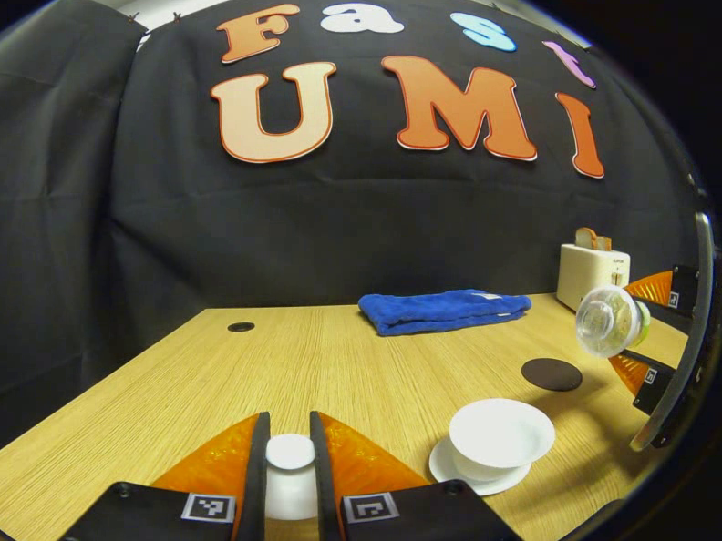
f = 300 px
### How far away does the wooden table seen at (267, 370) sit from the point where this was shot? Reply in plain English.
Maybe 14.9 in.

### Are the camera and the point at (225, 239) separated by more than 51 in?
No.

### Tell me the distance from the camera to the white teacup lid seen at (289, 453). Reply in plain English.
I'd say 3.8 in.

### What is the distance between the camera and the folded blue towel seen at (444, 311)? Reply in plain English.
It's roughly 21.7 in from the lens.

